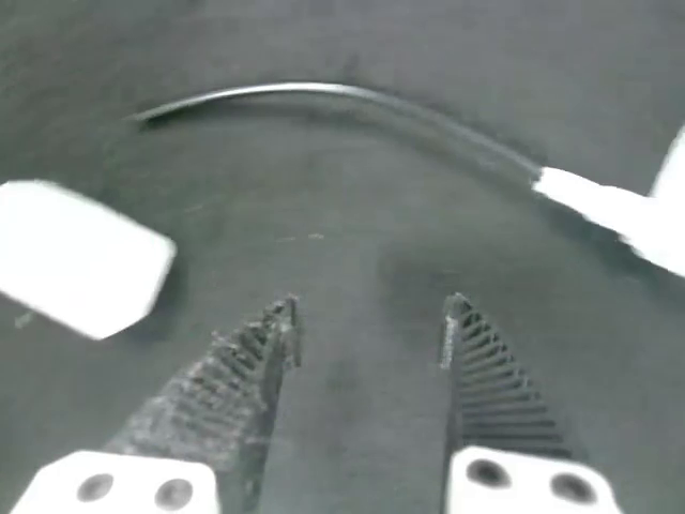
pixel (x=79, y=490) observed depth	7 cm
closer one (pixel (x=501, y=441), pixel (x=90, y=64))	pixel (x=501, y=441)
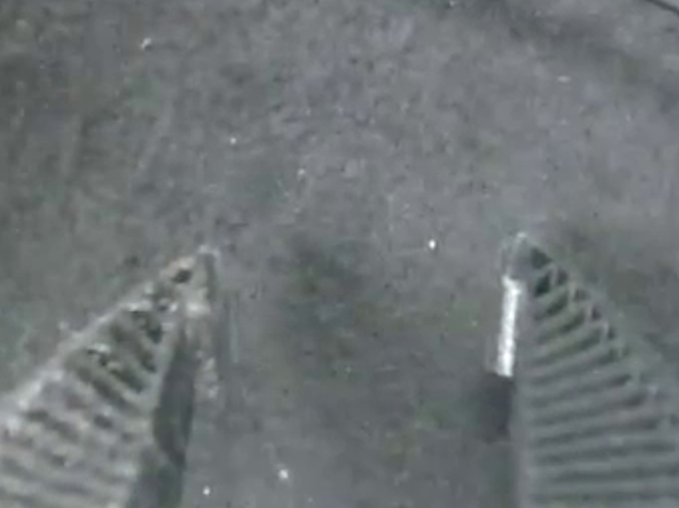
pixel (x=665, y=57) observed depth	14 cm
